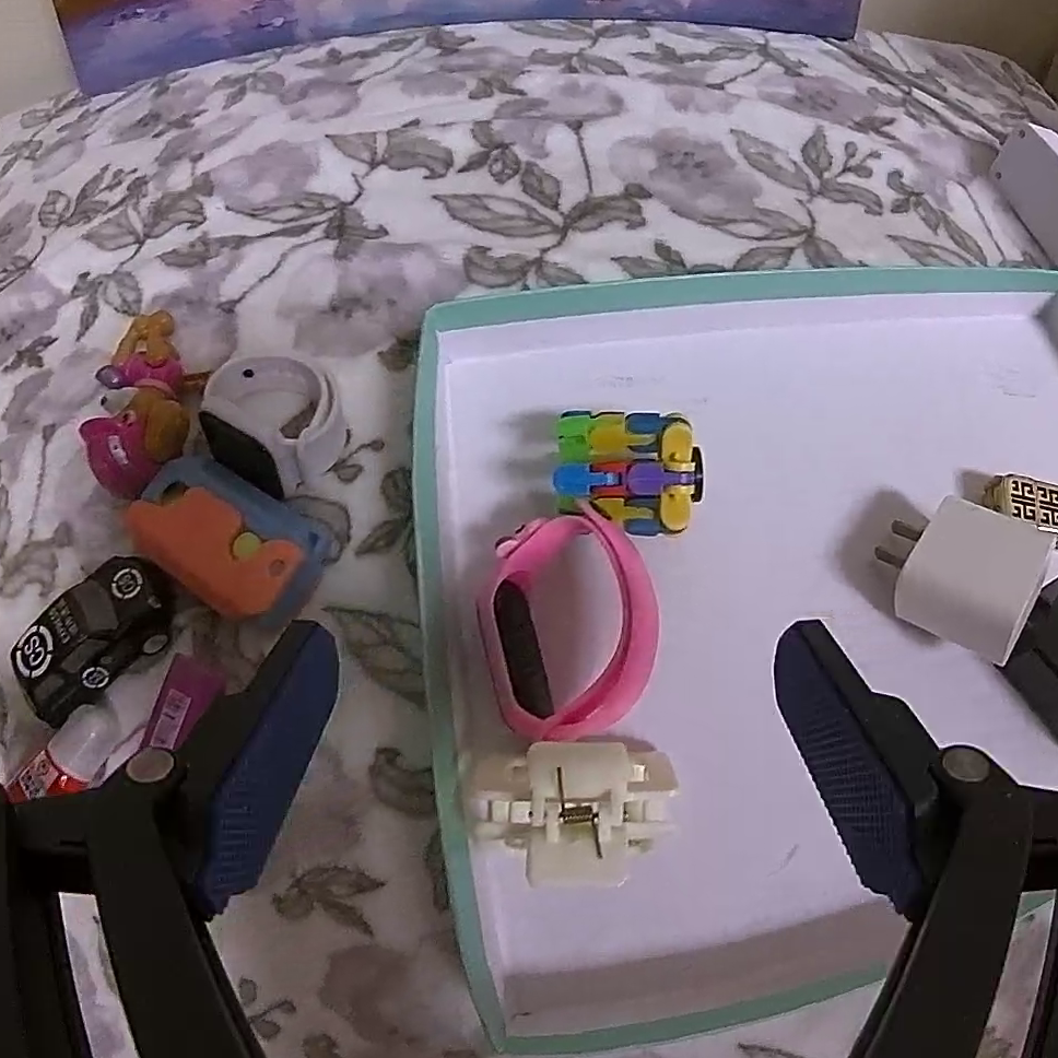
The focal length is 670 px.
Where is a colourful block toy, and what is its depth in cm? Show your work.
Pixel: (625, 470)
Edge pixels: (555, 470), (703, 477)
Apparent span = sqrt((703 - 555)^2 + (477 - 470)^2) = 148 px
True span ≈ 4.2 cm
Depth = focal length * true span / apparent span = 670 * 4.2 / 148 = 19.0 cm
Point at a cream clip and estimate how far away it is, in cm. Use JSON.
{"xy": [569, 804], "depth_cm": 13.8}
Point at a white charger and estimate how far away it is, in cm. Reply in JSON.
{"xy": [963, 574], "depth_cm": 17.0}
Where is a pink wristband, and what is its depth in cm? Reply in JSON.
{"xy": [569, 629], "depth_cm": 19.9}
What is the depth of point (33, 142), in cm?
36.2
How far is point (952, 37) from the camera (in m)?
0.418
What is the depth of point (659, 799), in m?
0.146
